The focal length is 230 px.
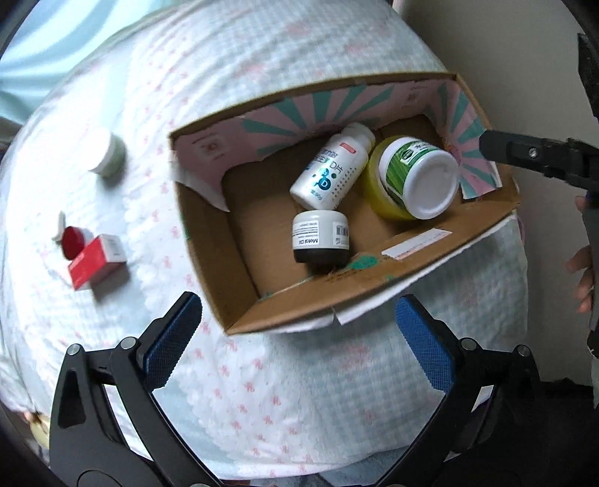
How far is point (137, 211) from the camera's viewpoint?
0.256 meters

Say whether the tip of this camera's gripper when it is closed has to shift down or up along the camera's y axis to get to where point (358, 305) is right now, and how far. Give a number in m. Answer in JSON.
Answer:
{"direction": "down", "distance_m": 0.022}

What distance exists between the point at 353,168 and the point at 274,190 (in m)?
0.089

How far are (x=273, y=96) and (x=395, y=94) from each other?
0.127 metres

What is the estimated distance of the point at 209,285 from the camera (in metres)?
0.158

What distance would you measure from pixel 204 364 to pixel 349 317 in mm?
203

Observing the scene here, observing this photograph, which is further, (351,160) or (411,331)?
(351,160)

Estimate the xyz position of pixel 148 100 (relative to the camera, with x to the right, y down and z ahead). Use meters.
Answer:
(-0.246, -0.209, 0.269)

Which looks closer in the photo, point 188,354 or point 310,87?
point 310,87

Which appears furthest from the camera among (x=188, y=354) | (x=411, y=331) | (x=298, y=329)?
(x=188, y=354)

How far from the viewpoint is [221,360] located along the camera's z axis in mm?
238

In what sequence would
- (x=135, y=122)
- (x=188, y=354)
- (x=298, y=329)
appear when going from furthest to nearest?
(x=135, y=122)
(x=188, y=354)
(x=298, y=329)

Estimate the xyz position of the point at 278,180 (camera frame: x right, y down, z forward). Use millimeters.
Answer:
(-24, -56, 254)

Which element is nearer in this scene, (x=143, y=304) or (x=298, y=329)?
(x=298, y=329)

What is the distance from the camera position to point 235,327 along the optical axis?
0.152 metres

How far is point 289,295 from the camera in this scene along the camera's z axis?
0.680 feet

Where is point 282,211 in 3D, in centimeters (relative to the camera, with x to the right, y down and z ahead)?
(-2.0, -2.1, 25.2)

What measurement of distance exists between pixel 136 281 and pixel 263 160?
23.2 cm

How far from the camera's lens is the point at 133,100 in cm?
26.9

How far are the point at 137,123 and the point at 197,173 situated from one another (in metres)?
0.207

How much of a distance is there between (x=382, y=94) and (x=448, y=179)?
0.105 m

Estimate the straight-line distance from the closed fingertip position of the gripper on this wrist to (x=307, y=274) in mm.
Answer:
117

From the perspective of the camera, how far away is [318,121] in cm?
22.0

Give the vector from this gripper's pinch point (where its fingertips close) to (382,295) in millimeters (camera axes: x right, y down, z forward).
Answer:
(62, 14, 31)

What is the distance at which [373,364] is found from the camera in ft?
0.768

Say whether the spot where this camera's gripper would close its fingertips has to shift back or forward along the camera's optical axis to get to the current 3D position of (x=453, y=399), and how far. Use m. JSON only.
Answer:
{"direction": "back", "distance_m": 0.089}

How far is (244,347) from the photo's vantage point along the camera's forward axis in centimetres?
24.1
